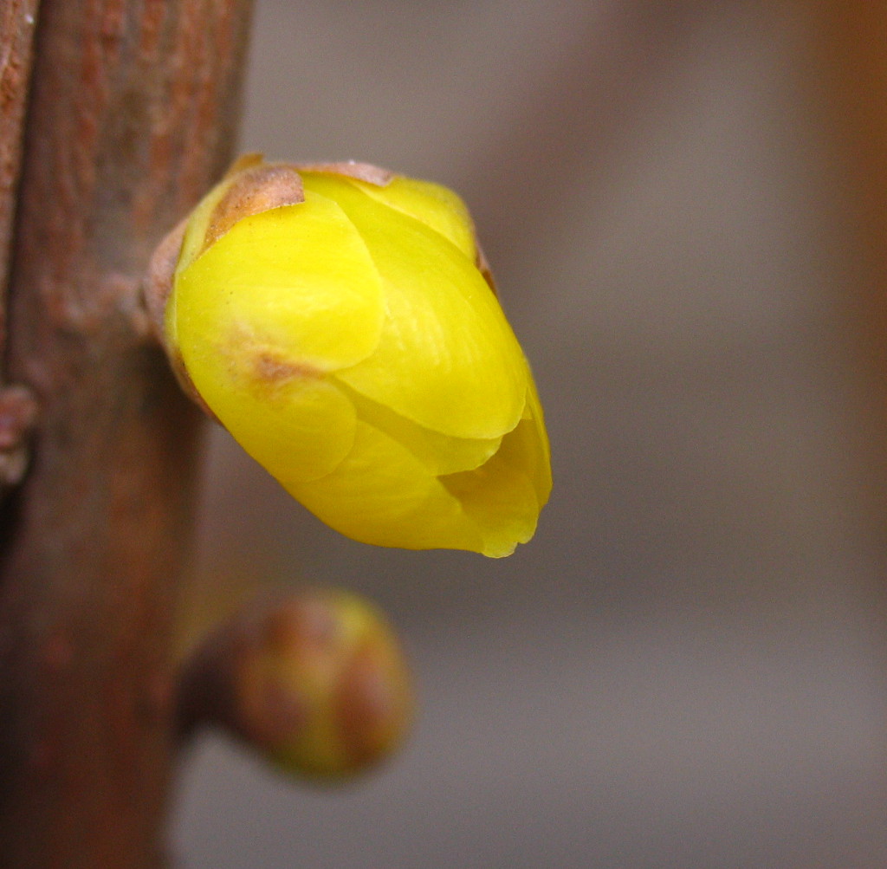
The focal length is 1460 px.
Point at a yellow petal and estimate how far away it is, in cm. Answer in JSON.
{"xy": [433, 327], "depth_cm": 4.0}
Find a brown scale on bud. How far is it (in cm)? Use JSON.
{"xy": [253, 194], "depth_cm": 4.3}
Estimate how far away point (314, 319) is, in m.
0.041
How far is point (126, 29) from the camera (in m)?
0.049
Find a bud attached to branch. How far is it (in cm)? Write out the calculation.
Pixel: (359, 353)
Edge pixels: (210, 193), (528, 538)
Size in the image = sqrt((528 - 210)**2 + (538 - 193)**2) = 469 px
True size ~ 1.3 cm
Distance = focal length * true size / size in the image = 1460 * 1.3 / 469 = 4.0 cm
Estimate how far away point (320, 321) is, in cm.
4.1
